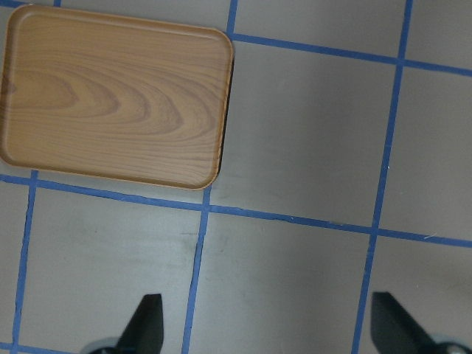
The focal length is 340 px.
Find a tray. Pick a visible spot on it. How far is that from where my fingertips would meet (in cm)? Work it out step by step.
Where the fingertips would meet: at (264, 300), depth: about 16.0 cm
Tray: at (119, 97), depth: about 47.4 cm
Forward = object depth - fingertip depth = 47.4 - 16.0 = 31.4 cm
Right of the fingertips: about -17.9 cm
Down from the fingertips: about -16.8 cm
Distance = sqrt(forward^2 + right^2 + down^2) = sqrt(31.4^2 + (-17.9)^2 + (-16.8)^2) = 39.9 cm
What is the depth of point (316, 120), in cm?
48.1
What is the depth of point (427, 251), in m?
0.489
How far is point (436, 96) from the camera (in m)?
0.482
